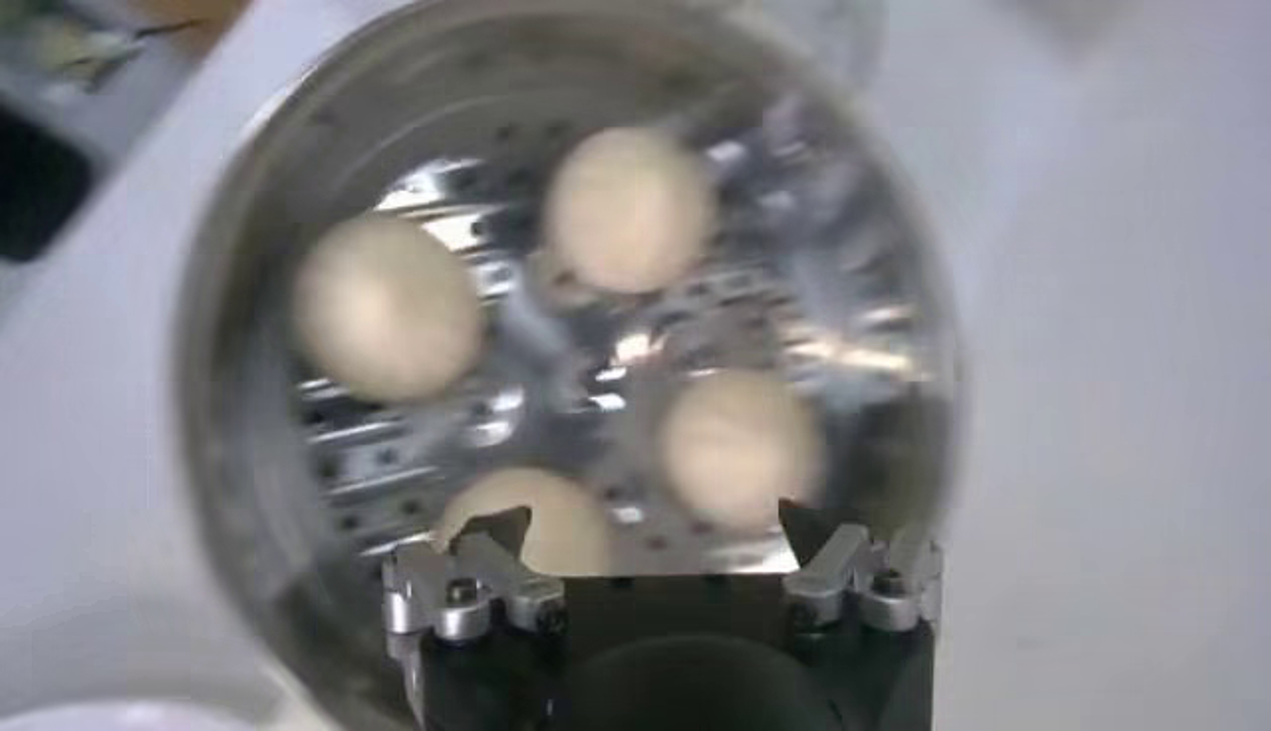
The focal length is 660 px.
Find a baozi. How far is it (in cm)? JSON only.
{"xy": [630, 207], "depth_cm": 28.4}
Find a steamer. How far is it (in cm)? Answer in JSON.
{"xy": [219, 298], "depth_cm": 21.4}
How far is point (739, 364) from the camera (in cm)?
31.8
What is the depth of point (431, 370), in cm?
26.3
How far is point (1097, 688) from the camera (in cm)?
38.8
